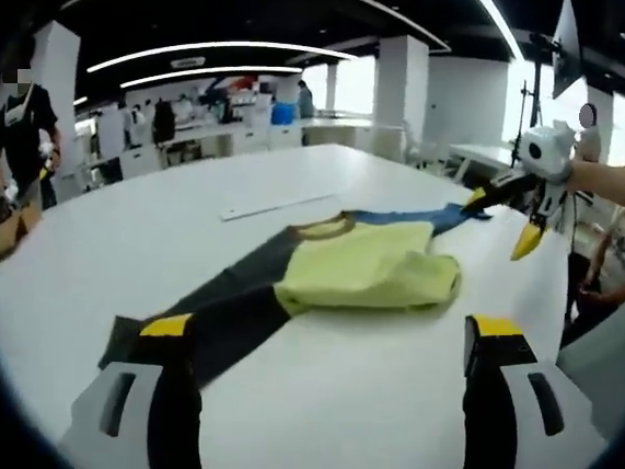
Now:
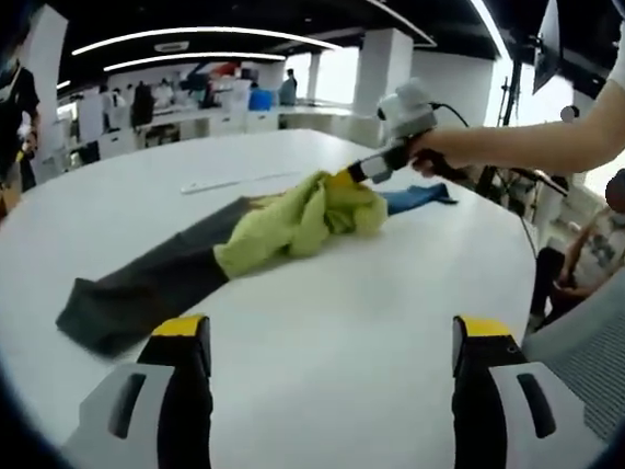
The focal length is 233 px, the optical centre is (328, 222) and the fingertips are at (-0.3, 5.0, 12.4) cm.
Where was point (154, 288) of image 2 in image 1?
[209, 330]
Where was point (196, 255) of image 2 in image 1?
[253, 294]
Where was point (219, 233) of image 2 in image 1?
[275, 269]
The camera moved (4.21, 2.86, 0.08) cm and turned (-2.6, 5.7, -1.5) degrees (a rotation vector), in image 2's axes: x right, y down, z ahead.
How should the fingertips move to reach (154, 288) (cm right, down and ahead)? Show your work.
Same point in image 1: (209, 330)
Lens distortion: large, but it has little effect on this depth
Without the rotation = (209, 330) rotated by (2.6, -5.7, 1.5) degrees = (178, 320)
Disparity in y = 320 - 288 = 32 px
Pixels from centre = 320 - 222 = 98 px
Depth = (focal length · move down - pixels from centre · move ahead) / disparity = (233 · 2.86 - 98 · 0.08) / 32 = (666.38 - 7.84) / 32 = 658.54 / 32 = 20.6 cm
Right of the camera ≈ -20.2 cm
Down from the camera ≈ 7.7 cm
From the fingertips = (right, down, depth) - fingertips = (-20.2, 7.7, 20.6) - (-0.3, 5.0, 12.4) = (-19.9, 2.7, 8.2) cm
Between the fingers? no
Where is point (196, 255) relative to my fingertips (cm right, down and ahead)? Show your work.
Same point in image 1: (253, 294)
Lens distortion: too large to triangulate
Estimated depth ≈ 23.5 cm
Right of the camera ≈ -15.2 cm
Down from the camera ≈ 3.8 cm
From the fingertips = (right, down, depth) - fingertips = (-15.2, 3.8, 23.5) - (-0.3, 5.0, 12.4) = (-14.9, -1.2, 11.1) cm
Between the fingers? no
